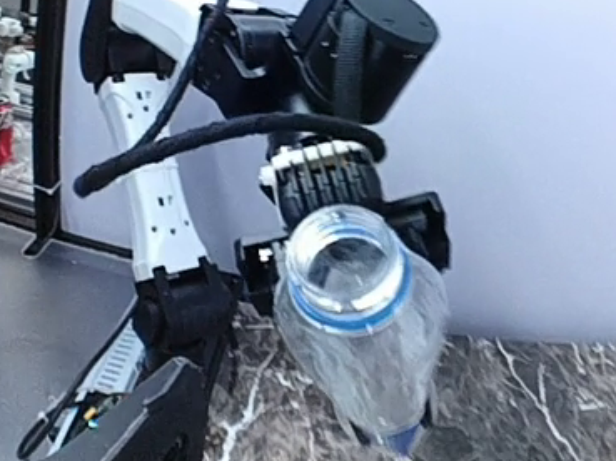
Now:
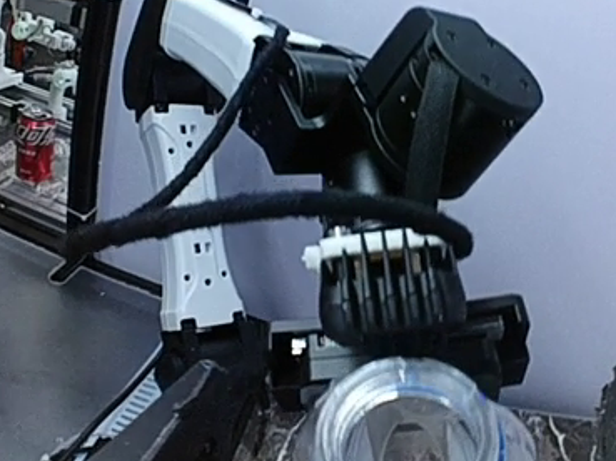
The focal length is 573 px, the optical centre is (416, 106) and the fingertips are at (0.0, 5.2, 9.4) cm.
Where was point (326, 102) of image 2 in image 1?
[264, 55]
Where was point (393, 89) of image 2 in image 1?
[317, 38]
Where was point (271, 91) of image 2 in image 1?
[217, 50]
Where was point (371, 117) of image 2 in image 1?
[301, 63]
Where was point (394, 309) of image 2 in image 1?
[331, 193]
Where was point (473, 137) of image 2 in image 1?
[384, 70]
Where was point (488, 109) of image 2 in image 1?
[393, 46]
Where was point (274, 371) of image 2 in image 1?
[248, 280]
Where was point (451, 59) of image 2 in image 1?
[360, 8]
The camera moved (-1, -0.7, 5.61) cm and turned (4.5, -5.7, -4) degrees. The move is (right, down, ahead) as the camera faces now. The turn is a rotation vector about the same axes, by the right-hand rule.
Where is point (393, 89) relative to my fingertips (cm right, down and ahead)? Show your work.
Match in image 1: (317, 38)
Lens distortion: too large to triangulate
Depth by eye ~ 24.9 cm
Right of the camera = (x - centre x) * depth / focal length = (393 - 416) * 24.9 / 573 = -1.0 cm
Down from the camera = (y - centre y) * depth / focal length = (89 - 106) * 24.9 / 573 = -0.7 cm
Offset = (right, down, depth) - fingertips = (-1.0, -0.7, 24.9) - (0.0, 5.2, 9.4) = (-1.0, -5.9, 15.5) cm
Would the fingertips close on that exact spot? no
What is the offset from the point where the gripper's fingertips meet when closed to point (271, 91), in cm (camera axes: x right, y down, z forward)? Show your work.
Match in image 1: (217, 50)
Lens distortion: too large to triangulate
Depth by eye ~ 29.3 cm
Right of the camera ~ -7.6 cm
Down from the camera ~ -0.8 cm
Offset = (right, down, depth) - fingertips = (-7.6, -0.8, 29.3) - (0.0, 5.2, 9.4) = (-7.6, -6.0, 19.9) cm
Would the fingertips close on that exact spot? no
